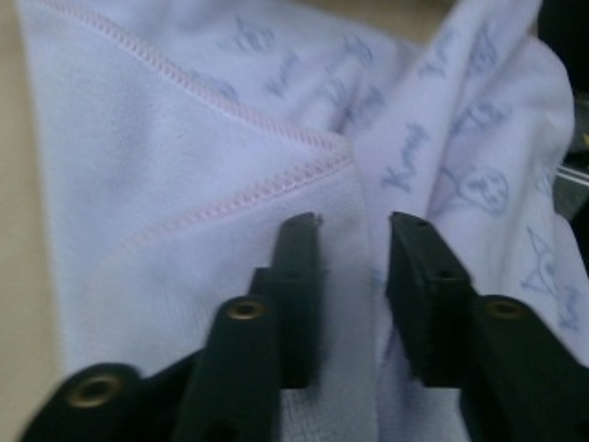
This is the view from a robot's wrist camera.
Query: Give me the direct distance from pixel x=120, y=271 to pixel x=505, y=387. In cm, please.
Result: ~9.8 centimetres
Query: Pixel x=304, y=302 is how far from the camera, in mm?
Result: 76 millimetres, roughly.
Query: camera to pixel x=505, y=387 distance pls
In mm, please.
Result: Depth: 55 millimetres.
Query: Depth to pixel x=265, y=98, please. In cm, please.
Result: I'd estimate 18.2 centimetres.
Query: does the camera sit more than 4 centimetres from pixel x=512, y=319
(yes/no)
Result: yes
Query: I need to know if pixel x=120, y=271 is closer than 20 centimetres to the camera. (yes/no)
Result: yes
